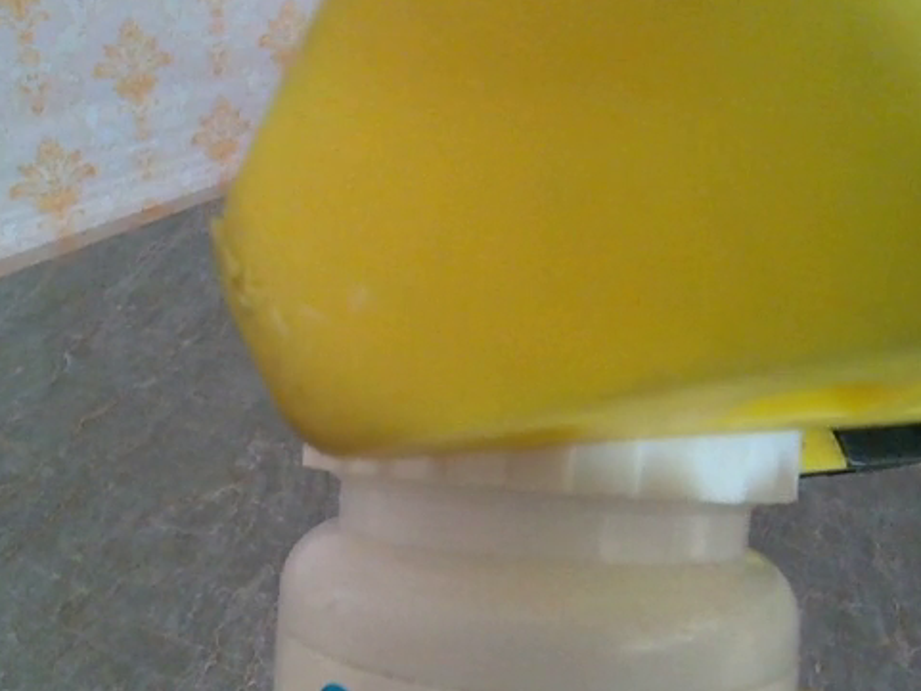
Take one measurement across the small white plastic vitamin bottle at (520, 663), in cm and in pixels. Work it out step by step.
True size ≈ 4.1 cm
Endpoints: (278, 663), (795, 663)
Size in pixels = 795 − 278 = 517 px
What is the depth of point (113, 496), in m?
0.369
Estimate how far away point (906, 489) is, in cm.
52.9
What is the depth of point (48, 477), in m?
0.368
